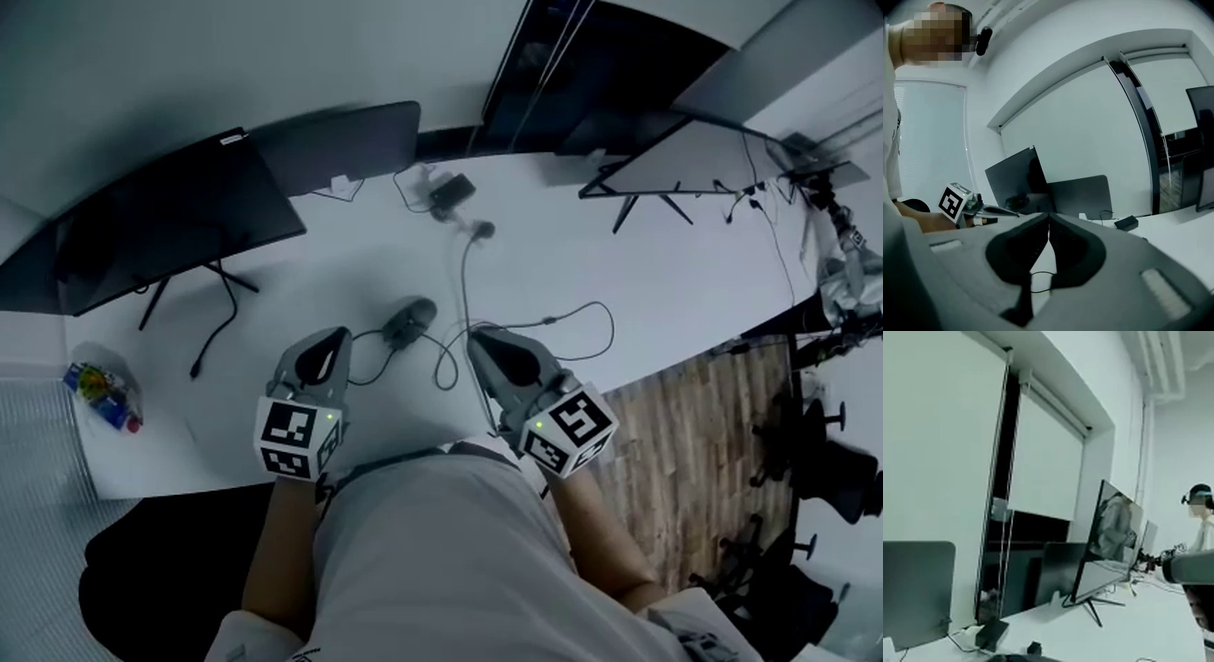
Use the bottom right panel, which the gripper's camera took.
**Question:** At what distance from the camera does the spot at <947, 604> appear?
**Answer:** Approximately 40.1 centimeters

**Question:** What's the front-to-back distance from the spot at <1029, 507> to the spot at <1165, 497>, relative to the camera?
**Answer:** Approximately 142.4 centimeters

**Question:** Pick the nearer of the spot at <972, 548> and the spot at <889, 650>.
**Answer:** The spot at <889, 650>

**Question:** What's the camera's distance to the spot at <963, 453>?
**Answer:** Approximately 67.9 centimeters

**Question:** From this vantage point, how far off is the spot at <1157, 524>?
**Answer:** Approximately 246.0 centimeters

